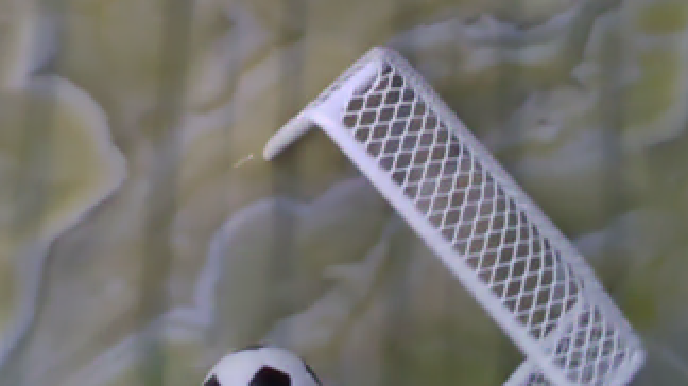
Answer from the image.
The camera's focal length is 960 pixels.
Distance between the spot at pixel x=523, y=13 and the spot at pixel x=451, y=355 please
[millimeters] 125
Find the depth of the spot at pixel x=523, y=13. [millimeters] 349
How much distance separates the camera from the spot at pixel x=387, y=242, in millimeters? 319
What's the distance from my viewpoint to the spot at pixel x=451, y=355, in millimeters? 321
